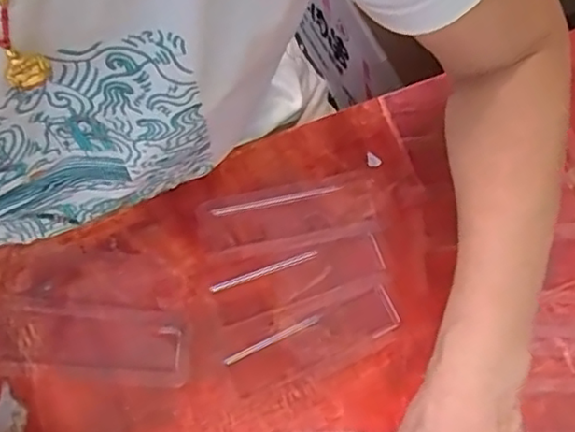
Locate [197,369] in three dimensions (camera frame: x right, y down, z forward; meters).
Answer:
(-0.063, 0.107, 0.426)

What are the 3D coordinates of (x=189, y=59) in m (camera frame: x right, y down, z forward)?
(-0.045, -0.072, 0.281)

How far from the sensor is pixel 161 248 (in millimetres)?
447

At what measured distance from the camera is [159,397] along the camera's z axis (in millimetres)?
422

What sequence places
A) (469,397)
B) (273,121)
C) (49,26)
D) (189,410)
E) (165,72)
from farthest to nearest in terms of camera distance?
1. (273,121)
2. (189,410)
3. (469,397)
4. (165,72)
5. (49,26)

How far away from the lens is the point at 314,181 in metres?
0.462

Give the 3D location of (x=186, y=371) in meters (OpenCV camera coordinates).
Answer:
(-0.071, 0.108, 0.426)

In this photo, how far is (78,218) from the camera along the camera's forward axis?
409 millimetres

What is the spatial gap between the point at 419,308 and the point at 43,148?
0.879 ft

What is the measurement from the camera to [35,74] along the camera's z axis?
25.7 centimetres

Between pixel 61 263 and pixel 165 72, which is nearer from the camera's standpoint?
pixel 165 72

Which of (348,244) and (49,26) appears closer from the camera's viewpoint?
(49,26)

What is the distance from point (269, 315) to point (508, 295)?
0.167 meters

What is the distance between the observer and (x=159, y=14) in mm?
265

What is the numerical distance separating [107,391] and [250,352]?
0.332ft

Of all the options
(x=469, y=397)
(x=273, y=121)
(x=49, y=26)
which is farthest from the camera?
(x=273, y=121)

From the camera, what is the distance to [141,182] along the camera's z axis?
0.381 metres

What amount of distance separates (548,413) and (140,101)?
339mm

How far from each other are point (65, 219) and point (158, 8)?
19.6cm

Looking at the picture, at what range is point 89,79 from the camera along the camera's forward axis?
29.1 centimetres

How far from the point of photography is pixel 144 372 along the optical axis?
424 mm

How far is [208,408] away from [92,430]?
0.079m

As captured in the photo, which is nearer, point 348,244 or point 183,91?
point 183,91
